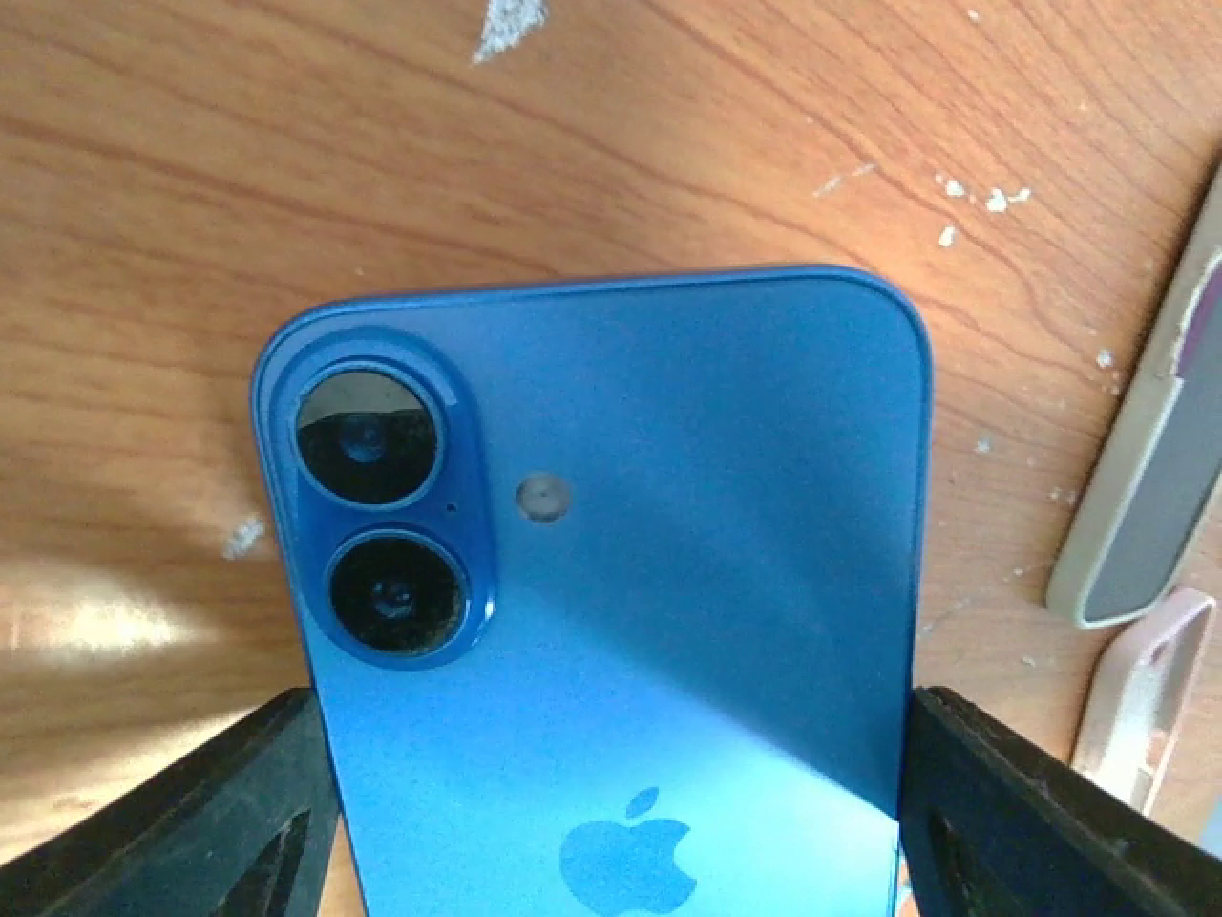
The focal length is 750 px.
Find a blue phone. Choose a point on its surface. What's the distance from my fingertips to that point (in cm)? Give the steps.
Where the fingertips would meet: at (615, 734), depth ≈ 9.5 cm
Blue phone: at (600, 524), depth ≈ 8.0 cm
Ahead = object depth − fingertip depth = 8.0 − 9.5 = -1.5 cm
Right of the fingertips ≈ -0.2 cm
Down from the fingertips ≈ -2.8 cm
Straight-line distance = √(ahead² + right² + down²) = √((-1.5)² + (-0.2)² + (-2.8)²) = 3.2 cm
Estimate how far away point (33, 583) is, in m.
0.080
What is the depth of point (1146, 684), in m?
0.325
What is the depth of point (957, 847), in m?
0.081
